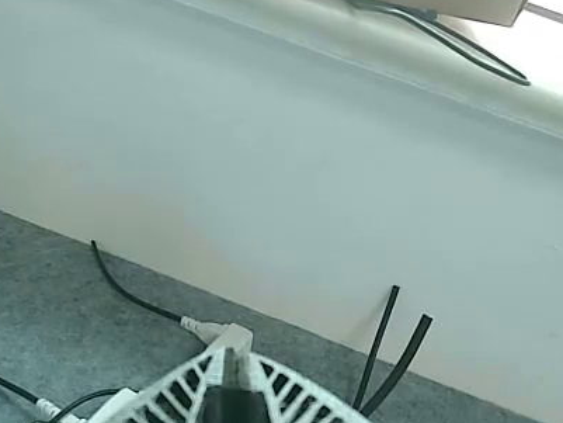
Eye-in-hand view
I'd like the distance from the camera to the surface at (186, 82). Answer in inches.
18.0in
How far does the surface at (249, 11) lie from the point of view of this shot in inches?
15.5in
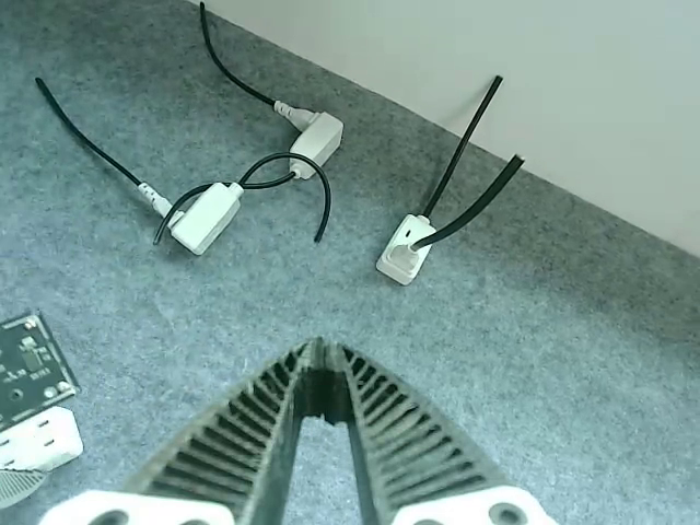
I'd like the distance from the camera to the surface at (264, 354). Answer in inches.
13.6in
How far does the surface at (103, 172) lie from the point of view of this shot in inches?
14.8in
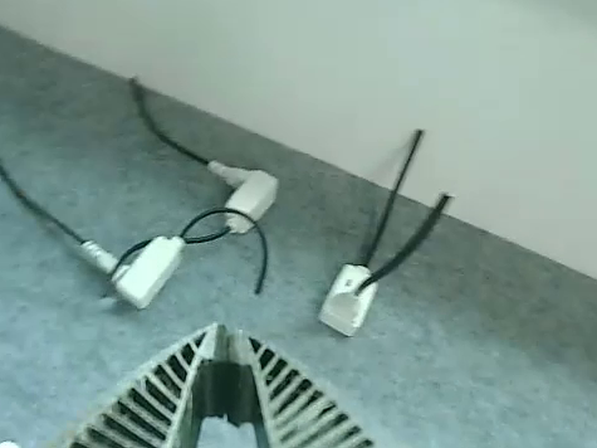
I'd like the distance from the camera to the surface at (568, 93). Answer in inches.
15.4in
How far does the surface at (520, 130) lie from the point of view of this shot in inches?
16.7in
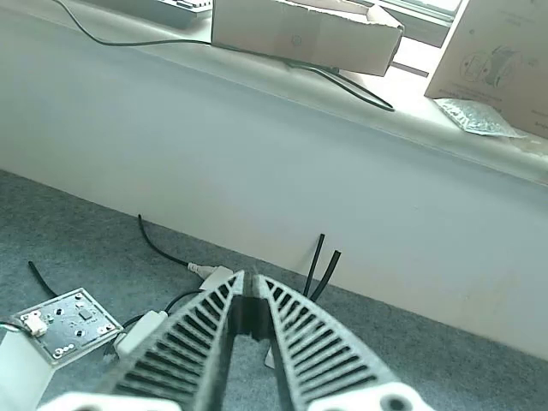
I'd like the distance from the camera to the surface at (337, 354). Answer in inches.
3.6in
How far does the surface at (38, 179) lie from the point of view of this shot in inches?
22.0in
